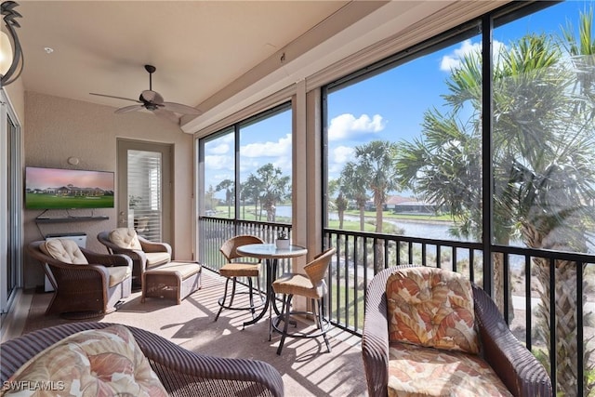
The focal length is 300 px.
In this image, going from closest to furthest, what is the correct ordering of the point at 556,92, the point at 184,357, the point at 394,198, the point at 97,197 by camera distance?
the point at 184,357 < the point at 556,92 < the point at 394,198 < the point at 97,197

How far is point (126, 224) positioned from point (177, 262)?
6.09ft

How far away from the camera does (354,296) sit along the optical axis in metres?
3.00

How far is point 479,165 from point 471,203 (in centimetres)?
27

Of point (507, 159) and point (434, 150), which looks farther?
point (434, 150)

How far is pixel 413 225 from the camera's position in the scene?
249 cm

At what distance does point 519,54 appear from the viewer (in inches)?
77.0

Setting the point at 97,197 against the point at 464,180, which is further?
the point at 97,197

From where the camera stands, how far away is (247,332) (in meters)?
2.92

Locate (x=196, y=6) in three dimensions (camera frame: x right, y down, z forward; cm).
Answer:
(-85, -163, 251)

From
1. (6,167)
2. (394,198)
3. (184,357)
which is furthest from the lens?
(6,167)

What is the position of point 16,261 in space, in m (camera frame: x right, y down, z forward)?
(-3.89, 0.87, 4.09)

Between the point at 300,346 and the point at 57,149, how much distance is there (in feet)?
15.8

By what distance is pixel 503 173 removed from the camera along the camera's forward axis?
6.63 ft

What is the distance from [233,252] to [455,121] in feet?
9.12

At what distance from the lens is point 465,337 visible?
1.67m

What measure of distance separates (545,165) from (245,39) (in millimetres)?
2812

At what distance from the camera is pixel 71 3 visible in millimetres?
2469

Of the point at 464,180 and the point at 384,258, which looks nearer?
the point at 464,180

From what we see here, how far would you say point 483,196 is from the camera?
2.07 m

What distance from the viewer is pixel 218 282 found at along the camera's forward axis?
4.74 m

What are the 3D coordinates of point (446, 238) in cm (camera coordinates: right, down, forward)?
(115, 31, 229)

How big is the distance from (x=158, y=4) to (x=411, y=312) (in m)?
3.05
